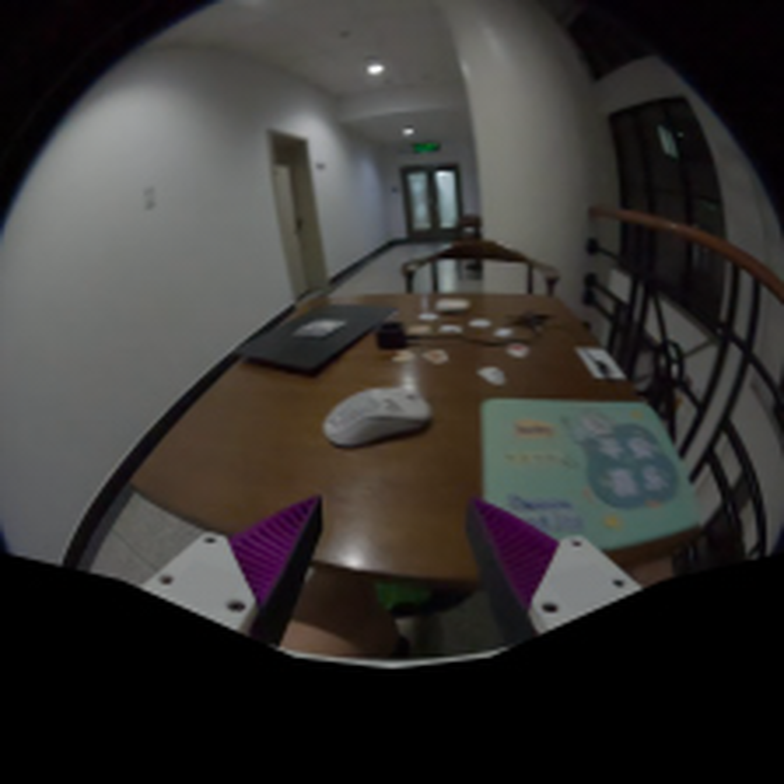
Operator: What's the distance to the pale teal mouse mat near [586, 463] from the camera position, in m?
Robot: roughly 0.268 m
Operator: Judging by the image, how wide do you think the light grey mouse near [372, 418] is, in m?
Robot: roughly 0.064 m
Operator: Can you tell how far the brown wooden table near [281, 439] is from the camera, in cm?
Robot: roughly 35.7 cm
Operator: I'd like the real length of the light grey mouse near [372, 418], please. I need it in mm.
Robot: roughly 124 mm
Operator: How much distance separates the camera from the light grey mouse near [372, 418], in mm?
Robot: roughly 337 mm
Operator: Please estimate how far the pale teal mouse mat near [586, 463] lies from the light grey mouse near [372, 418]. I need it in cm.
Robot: roughly 24.0 cm
